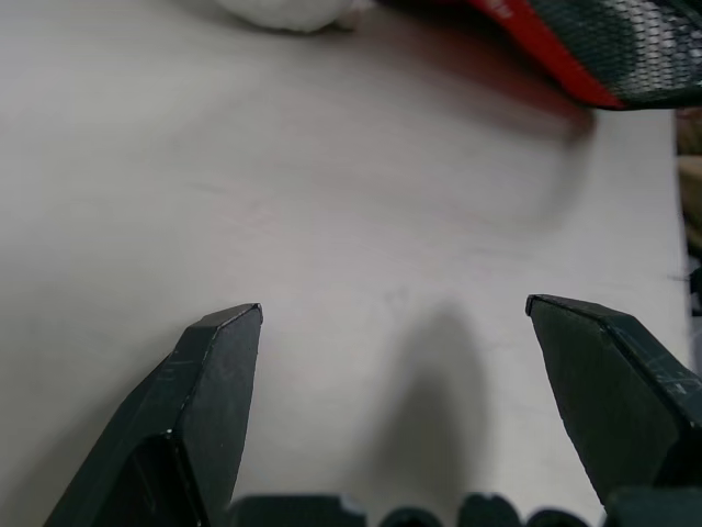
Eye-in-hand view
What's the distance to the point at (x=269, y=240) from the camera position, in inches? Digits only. 5
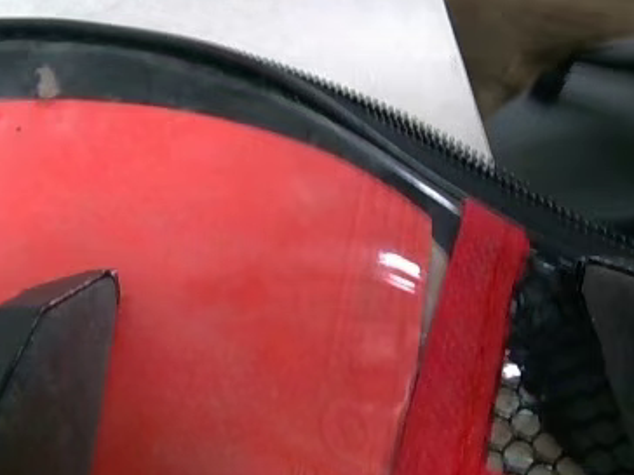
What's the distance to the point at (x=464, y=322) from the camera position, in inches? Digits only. 4
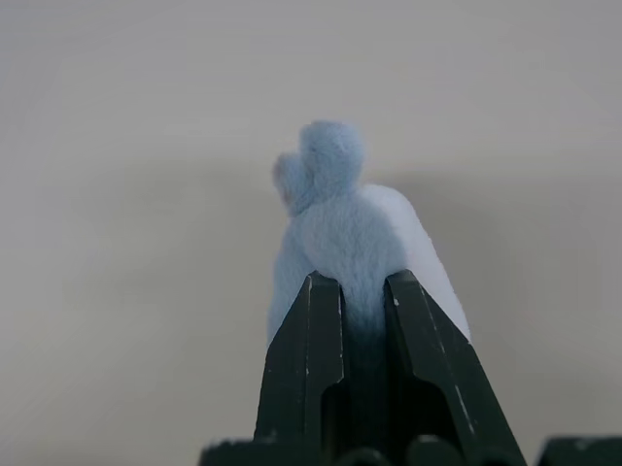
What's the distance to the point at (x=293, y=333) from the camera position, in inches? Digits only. 3
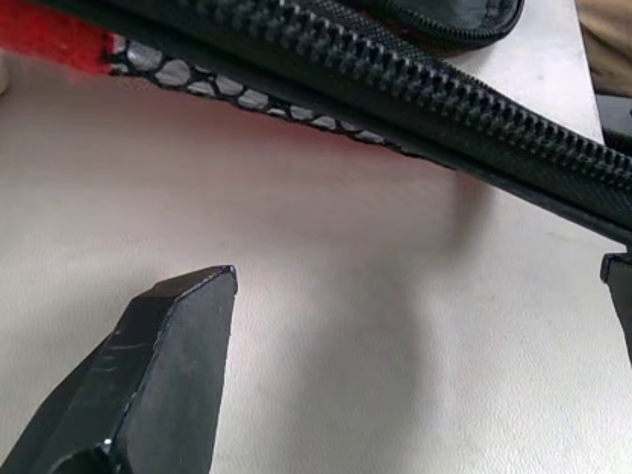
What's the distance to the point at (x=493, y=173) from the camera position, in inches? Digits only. 3
